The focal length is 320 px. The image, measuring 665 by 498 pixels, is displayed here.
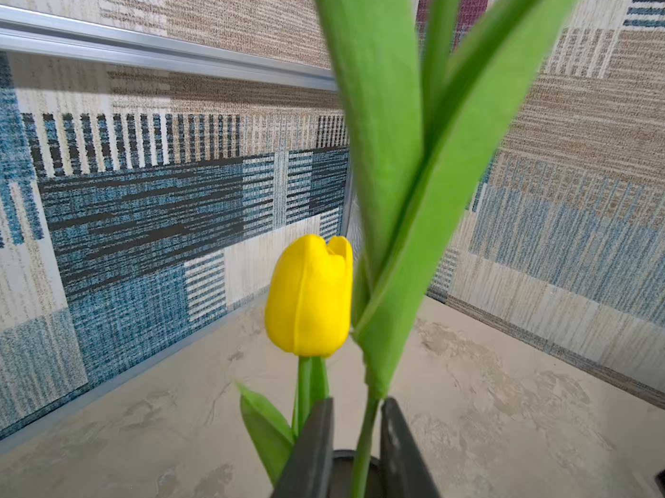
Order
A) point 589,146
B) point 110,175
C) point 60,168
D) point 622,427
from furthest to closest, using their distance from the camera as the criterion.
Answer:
point 589,146
point 622,427
point 110,175
point 60,168

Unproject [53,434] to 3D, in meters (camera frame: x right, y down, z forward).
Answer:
(-0.306, 0.191, 0.386)

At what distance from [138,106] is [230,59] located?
0.395 feet

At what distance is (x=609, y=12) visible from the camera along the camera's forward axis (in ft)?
1.405

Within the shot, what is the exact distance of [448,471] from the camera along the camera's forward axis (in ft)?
1.251

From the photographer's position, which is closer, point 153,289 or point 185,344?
point 153,289

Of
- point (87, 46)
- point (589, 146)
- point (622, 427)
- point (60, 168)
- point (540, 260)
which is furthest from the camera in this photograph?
point (540, 260)

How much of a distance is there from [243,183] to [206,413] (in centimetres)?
32.2

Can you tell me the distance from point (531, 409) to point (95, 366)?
613 millimetres

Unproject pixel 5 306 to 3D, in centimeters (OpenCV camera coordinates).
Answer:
(-34.1, 5.5, 36.3)

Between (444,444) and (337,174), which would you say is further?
(337,174)

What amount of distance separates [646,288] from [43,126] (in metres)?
0.845

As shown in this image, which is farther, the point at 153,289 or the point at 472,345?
the point at 472,345

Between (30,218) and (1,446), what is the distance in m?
0.232

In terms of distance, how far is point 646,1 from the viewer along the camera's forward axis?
403 mm

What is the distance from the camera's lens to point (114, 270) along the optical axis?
1.436 feet

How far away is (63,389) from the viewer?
1.428 feet

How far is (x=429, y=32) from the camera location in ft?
0.210

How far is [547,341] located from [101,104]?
80.5cm

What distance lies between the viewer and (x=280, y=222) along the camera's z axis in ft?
2.139

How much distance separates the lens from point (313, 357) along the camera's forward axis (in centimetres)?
12.1

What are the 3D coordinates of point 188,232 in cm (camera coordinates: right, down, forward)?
(-21.6, -2.5, 50.1)

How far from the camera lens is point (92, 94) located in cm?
35.1
